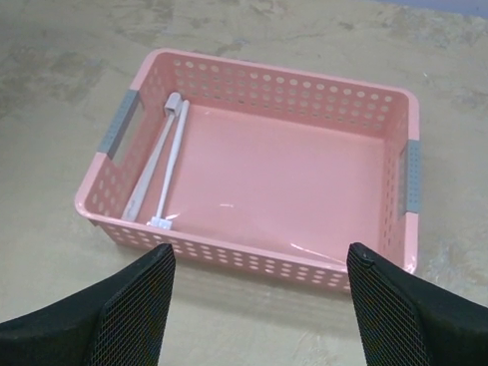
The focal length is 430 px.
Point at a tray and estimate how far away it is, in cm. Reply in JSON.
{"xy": [296, 178], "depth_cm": 48.8}
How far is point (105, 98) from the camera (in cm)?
54.6
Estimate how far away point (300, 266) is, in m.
0.37
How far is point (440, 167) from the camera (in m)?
0.50
